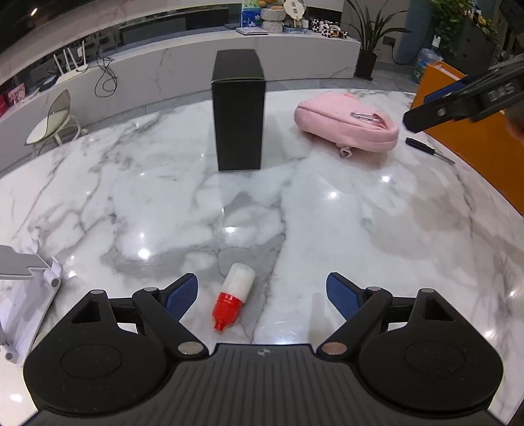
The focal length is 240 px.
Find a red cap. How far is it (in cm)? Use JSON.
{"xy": [234, 300], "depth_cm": 15.4}
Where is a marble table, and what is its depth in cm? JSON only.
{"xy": [131, 203], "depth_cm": 21.5}
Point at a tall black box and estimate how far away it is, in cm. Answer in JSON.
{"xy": [238, 111], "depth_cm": 18.8}
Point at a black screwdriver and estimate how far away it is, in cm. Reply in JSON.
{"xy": [429, 150], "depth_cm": 29.3}
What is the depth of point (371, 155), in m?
0.278
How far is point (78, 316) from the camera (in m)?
0.067
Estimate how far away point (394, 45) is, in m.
1.576
